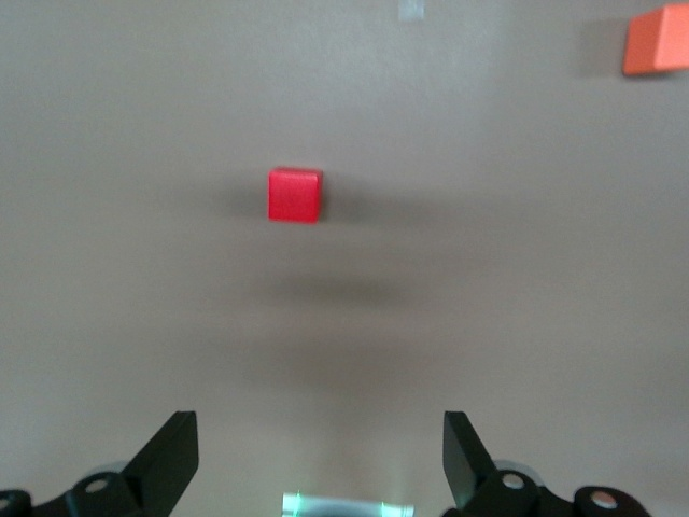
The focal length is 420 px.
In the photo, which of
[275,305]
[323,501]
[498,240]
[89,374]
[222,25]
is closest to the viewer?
[222,25]

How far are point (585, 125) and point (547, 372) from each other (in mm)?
293

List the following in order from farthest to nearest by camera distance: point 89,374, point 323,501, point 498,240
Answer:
point 323,501 > point 89,374 > point 498,240

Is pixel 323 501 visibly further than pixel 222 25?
Yes

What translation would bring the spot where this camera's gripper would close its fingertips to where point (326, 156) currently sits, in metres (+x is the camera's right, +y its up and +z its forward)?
(-0.012, 0.174, 0.274)

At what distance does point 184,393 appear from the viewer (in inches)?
21.18

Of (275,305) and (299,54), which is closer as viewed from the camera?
(299,54)

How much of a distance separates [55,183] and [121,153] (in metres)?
0.09

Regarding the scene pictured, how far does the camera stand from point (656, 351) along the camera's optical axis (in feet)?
1.66

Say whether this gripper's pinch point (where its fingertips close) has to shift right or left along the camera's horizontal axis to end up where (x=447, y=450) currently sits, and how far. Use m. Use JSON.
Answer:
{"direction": "right", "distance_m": 0.045}

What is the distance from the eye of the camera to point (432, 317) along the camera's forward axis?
497mm

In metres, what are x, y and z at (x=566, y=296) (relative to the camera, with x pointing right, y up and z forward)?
(0.256, -0.039, 0.485)

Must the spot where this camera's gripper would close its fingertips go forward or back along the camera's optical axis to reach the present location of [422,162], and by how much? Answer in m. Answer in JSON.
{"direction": "forward", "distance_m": 0.274}

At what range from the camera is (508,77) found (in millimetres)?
410

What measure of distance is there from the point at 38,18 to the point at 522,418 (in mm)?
699

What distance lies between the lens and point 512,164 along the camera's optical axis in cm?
43.7

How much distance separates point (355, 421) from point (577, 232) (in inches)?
13.99

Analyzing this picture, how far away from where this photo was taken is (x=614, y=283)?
18.85 inches

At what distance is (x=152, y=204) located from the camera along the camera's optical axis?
1.500ft

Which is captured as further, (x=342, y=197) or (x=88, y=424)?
(x=88, y=424)

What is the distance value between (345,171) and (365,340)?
0.20 m

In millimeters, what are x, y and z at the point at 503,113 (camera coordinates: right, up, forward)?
(158, 152, 421)

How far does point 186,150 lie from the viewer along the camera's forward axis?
438 mm

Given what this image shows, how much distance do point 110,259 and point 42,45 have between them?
222mm

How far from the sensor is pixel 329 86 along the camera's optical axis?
415mm

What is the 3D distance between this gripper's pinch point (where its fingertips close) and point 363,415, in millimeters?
405

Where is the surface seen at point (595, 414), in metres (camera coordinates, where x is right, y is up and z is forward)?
(0.323, -0.196, 0.538)
